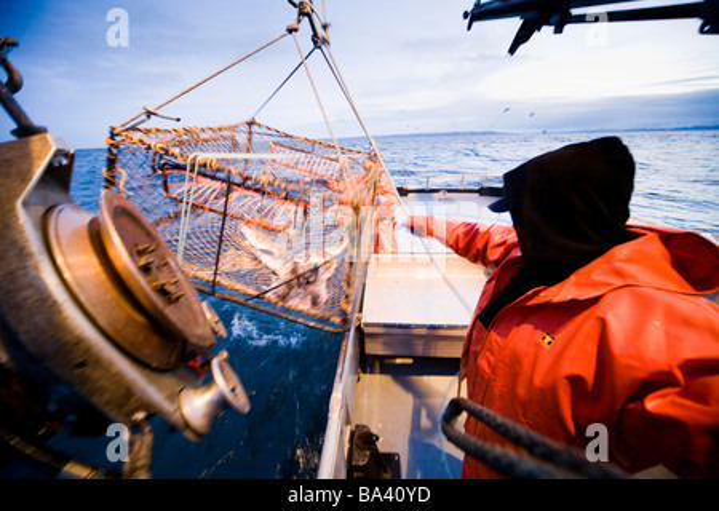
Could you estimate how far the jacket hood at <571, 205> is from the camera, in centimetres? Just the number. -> 61.1
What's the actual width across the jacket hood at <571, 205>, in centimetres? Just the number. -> 27.3
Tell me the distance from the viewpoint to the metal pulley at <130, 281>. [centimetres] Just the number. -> 54.0
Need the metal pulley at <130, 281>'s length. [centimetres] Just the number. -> 37.4
